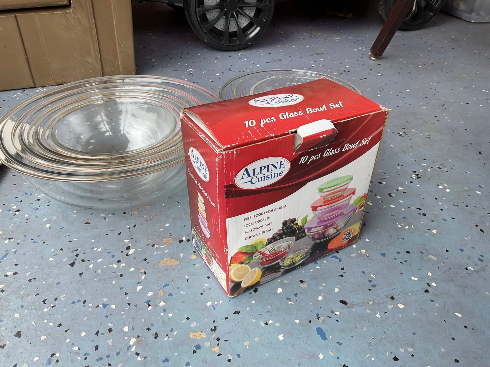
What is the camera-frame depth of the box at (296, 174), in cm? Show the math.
Edge pixels: (278, 88), (278, 277)
Real size across the line of sight ~ 21.0 cm
Size in pixels = 277 - 88 = 189 px
Focal length ~ 410 px
Distance = focal length * real size / size in pixels = 410 * 21.0 / 189 = 45.6 cm
